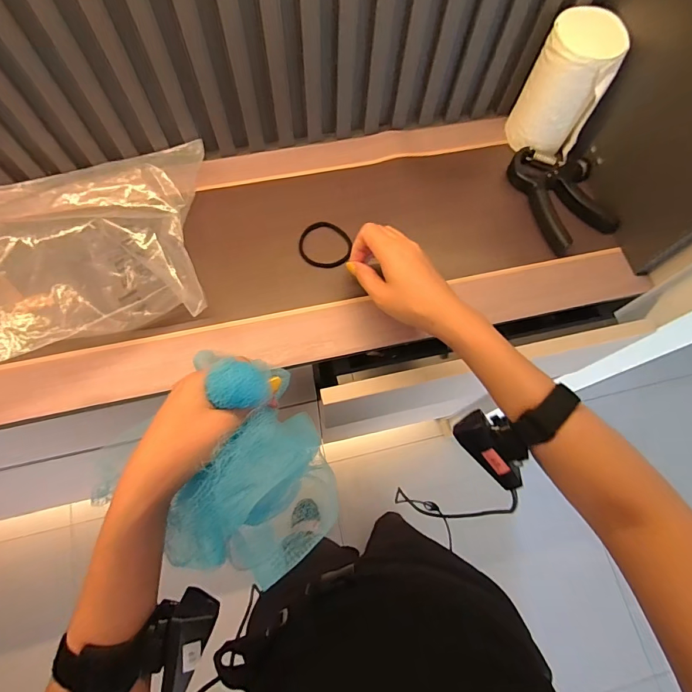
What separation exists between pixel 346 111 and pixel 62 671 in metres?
0.583

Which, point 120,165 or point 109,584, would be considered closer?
point 109,584

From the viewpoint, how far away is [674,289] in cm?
48.0

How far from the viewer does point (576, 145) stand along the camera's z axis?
0.527 meters

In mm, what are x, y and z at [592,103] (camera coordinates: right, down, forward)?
(271, -267, 457)

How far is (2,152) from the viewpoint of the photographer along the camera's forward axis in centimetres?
45.4

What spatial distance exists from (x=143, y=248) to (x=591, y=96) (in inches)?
19.30

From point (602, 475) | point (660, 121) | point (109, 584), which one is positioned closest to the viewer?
point (109, 584)

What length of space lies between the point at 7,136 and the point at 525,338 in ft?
2.164

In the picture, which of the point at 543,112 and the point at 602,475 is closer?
the point at 602,475

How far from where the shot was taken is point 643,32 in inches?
17.39

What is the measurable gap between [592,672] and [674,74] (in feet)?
4.191

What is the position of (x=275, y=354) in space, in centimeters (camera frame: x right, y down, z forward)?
(-7.4, 0.9, 44.1)

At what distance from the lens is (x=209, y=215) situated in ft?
1.639

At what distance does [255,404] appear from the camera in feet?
1.020

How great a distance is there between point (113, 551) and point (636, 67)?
67.7cm

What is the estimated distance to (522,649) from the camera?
386 mm

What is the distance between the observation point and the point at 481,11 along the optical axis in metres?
0.431

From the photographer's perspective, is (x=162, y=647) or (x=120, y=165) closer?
(x=162, y=647)

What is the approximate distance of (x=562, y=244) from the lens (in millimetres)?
476

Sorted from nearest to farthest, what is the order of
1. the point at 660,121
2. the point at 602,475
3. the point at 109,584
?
the point at 109,584, the point at 602,475, the point at 660,121

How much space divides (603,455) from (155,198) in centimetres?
45.2

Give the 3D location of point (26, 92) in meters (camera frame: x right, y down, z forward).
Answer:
(-0.309, -0.246, 0.402)
